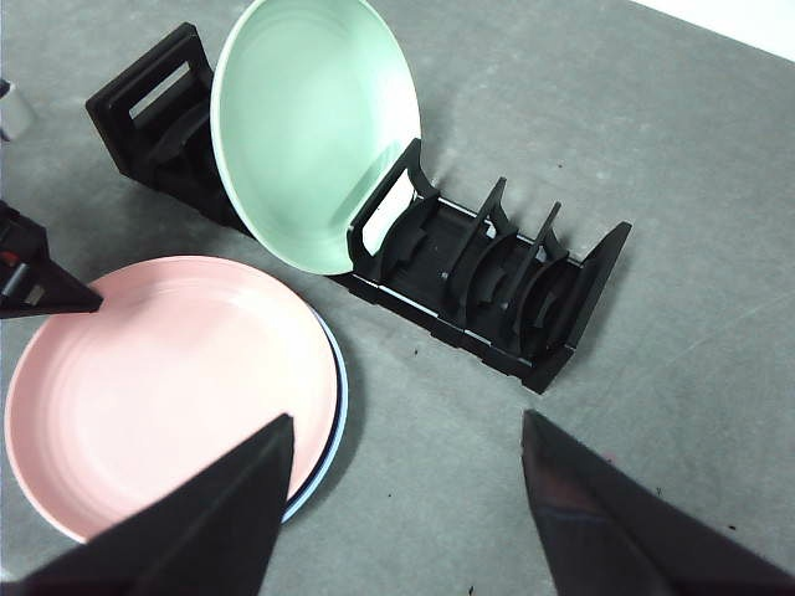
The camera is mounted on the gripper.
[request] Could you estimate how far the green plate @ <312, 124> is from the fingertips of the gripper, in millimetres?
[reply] 343 mm away.
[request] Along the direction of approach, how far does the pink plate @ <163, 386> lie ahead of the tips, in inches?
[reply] That'd be 9.7 in.
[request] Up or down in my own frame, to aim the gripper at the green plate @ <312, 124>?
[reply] It's up in the gripper's frame.
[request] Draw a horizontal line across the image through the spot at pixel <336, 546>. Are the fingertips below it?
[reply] No.
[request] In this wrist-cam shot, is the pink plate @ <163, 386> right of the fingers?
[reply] No.
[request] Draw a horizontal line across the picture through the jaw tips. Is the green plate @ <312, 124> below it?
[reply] No.
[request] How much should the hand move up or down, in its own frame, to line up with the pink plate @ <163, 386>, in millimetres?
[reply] Go 132 mm down.
